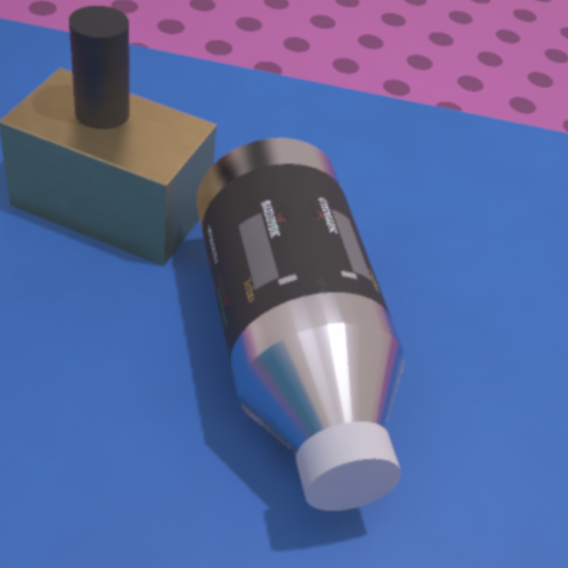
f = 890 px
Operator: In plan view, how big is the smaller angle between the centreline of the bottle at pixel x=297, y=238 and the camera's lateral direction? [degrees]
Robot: 78°
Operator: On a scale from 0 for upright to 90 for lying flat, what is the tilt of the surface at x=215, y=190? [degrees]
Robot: 32°
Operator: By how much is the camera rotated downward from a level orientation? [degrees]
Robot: 47°
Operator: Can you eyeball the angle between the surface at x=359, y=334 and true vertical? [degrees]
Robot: 56°
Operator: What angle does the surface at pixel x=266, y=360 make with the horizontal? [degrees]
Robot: 58°
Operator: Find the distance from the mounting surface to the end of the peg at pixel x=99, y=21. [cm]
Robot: 4.1 centimetres
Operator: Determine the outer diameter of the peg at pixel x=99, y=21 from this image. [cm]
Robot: 2.1 centimetres
